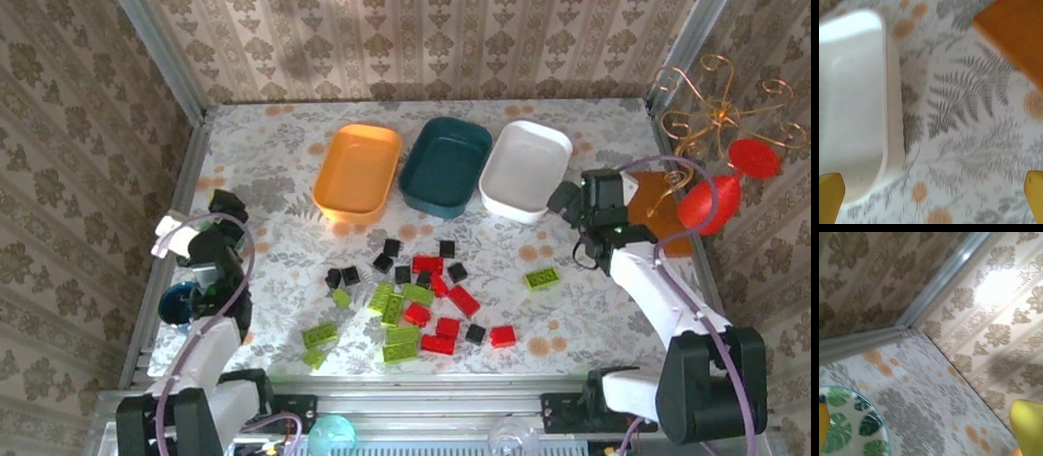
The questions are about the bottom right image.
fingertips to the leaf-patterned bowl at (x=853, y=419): 16 cm
